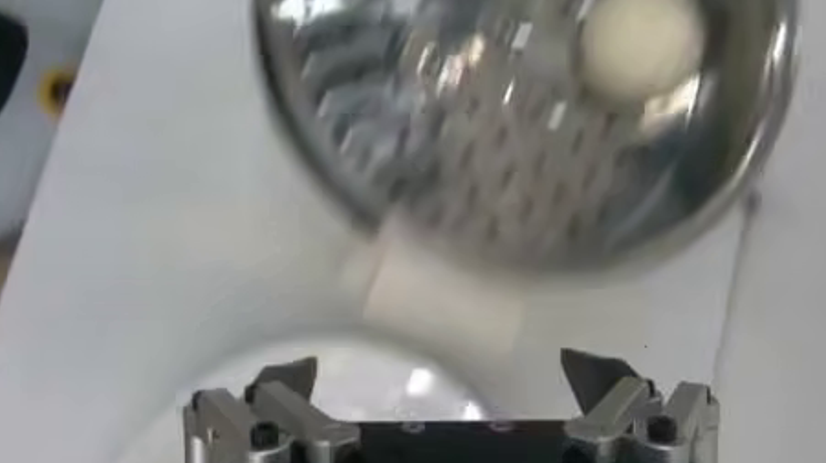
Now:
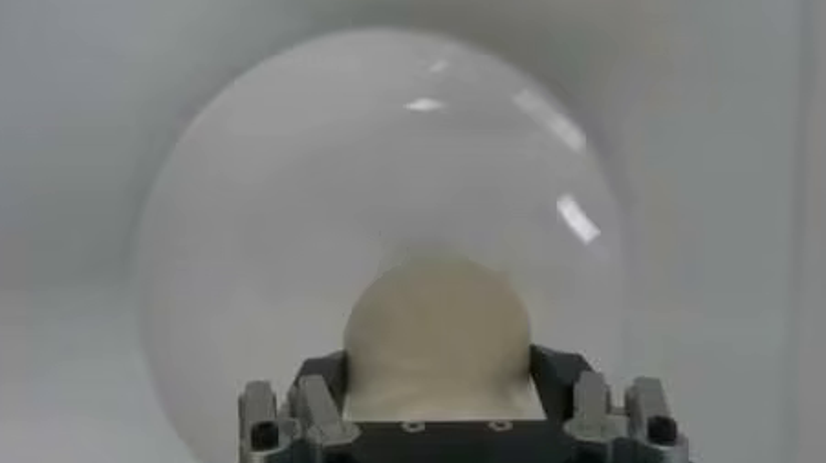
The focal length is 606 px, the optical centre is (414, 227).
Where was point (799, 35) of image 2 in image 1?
[713, 368]
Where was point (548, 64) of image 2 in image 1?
[490, 366]
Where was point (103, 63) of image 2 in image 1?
[126, 315]
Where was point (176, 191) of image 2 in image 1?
[156, 436]
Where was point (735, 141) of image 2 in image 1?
hidden
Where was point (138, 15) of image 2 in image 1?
[163, 281]
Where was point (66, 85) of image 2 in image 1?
[92, 329]
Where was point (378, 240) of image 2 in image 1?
out of view
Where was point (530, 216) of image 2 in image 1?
out of view
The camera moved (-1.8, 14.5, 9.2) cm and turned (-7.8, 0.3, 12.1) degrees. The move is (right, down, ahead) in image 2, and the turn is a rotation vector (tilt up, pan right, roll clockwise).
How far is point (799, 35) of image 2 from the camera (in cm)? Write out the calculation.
In image 1: (713, 368)
Lens distortion: small
With the camera's turn undone = (713, 368) rotated by (7.8, -0.3, -12.1) degrees = (719, 220)
Shift in y = 220 - 35 = 185 px
Pixels from centre = 220 - 227 = -7 px
Depth = (focal length × move down - pixels from centre × move ahead) / shift = (606 × 14.5 - (-7) × 9.2) / 185 = (8787 - (-64.4)) / 185 = 8851.4 / 185 = 47.8 cm
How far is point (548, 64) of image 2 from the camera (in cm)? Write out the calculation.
In image 1: (490, 366)
Lens distortion: small
With the camera's turn undone = (490, 366) rotated by (7.8, -0.3, -12.1) degrees = (504, 264)
Shift in y = 264 - 64 = 200 px
Pixels from centre = 264 - 227 = 37 px
Depth = (focal length × move down - pixels from centre × move ahead) / shift = (606 × 14.5 - 37 × 9.2) / 200 = (8787 - 340.4) / 200 = 8446.6 / 200 = 42.2 cm
